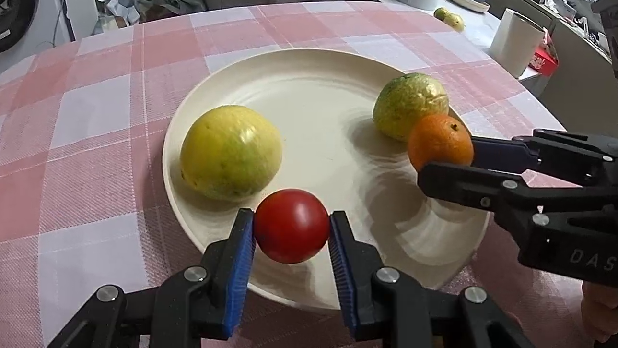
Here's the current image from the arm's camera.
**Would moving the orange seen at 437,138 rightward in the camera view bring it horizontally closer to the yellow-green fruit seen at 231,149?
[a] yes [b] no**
b

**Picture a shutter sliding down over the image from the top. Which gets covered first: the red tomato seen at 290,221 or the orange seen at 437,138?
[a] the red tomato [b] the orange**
b

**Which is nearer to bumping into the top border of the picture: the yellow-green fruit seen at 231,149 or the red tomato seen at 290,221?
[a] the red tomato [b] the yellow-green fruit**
b

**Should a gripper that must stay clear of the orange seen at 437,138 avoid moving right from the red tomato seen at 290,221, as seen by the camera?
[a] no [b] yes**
b

